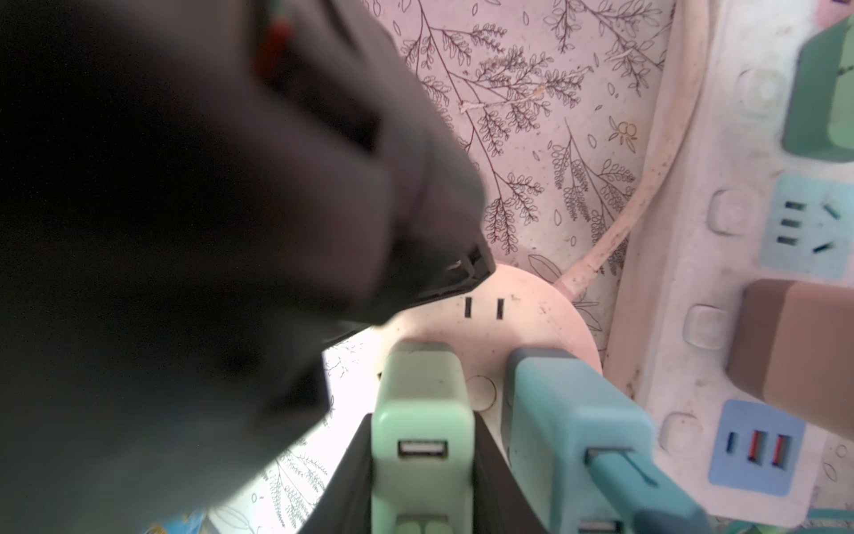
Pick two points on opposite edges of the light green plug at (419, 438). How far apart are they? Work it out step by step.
Real span: about 2.6 cm
Edge pixels: (371, 438), (474, 438)
Span in pixels = 474 - 371 = 103 px
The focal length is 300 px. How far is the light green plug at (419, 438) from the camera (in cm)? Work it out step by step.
Depth = focal length * real span / span in pixels = 300 * 2.6 / 103 = 7.6 cm
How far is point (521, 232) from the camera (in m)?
0.145
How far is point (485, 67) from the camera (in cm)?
14.0
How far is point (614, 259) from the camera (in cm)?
14.5
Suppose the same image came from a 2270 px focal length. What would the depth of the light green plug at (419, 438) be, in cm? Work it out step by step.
Depth = focal length * real span / span in pixels = 2270 * 2.6 / 103 = 57.3 cm
